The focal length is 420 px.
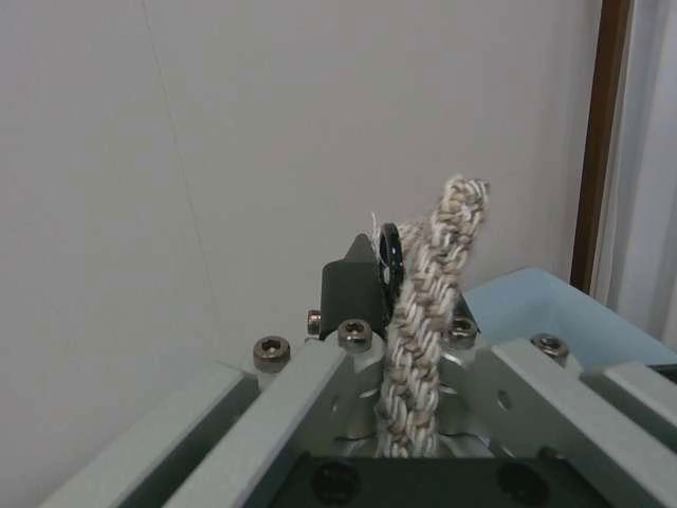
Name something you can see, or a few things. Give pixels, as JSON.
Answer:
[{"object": "braided hem", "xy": [423, 319]}]

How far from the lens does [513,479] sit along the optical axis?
0.080 m
